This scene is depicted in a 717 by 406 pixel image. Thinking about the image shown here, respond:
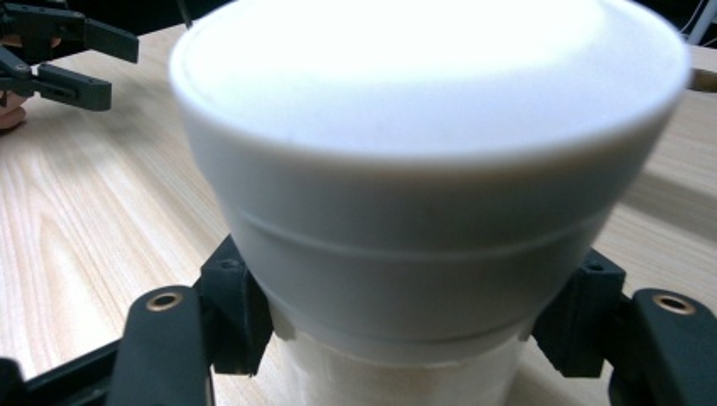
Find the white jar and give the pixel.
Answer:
(423, 195)

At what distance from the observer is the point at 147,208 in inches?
9.80

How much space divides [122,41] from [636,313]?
16.61 inches

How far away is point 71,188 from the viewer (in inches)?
10.54

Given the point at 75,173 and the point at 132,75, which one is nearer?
the point at 75,173

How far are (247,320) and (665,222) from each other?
0.809ft

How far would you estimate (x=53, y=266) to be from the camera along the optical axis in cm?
21.2

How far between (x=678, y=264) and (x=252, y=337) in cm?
22.4

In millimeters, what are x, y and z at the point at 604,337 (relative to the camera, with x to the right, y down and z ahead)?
(48, 26, 72)

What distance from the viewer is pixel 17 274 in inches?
8.16

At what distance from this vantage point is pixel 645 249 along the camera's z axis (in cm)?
20.0

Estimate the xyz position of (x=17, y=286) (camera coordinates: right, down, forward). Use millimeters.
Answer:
(-187, 46, 201)

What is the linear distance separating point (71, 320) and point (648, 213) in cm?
32.6

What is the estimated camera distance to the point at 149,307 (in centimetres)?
6.5

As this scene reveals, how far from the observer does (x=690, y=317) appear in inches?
2.40

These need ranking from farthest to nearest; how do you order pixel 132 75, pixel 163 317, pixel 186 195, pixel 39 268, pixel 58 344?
pixel 132 75 → pixel 186 195 → pixel 39 268 → pixel 58 344 → pixel 163 317

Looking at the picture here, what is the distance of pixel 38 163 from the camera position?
0.292m

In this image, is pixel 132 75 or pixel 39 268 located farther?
pixel 132 75
